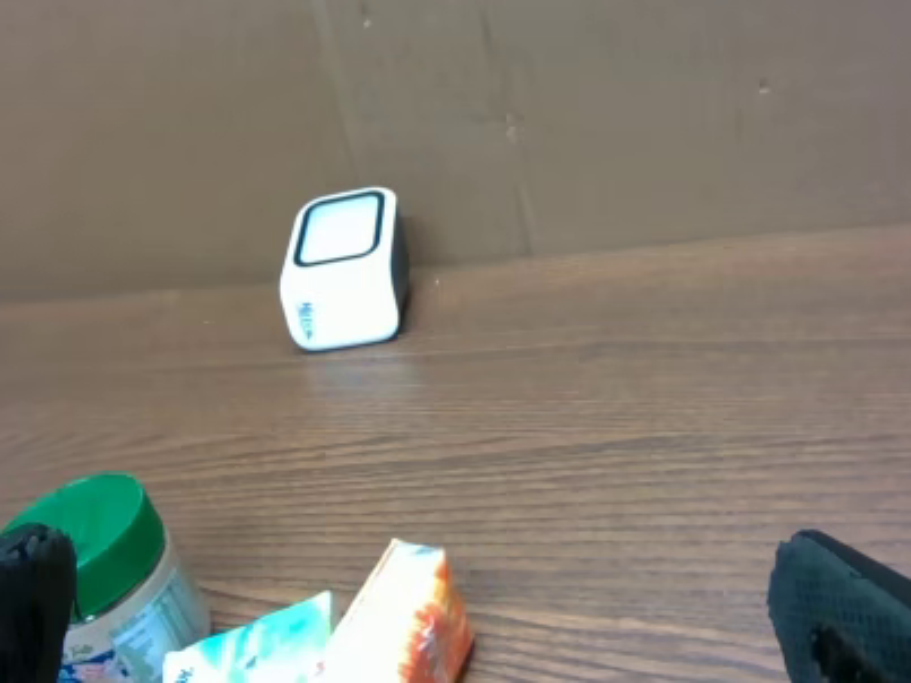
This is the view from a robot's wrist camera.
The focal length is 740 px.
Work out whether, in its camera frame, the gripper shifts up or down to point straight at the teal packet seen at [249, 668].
down
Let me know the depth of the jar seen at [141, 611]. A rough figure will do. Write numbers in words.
twenty-eight centimetres
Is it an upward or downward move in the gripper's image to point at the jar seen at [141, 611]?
down
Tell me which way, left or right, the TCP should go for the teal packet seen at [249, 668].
left
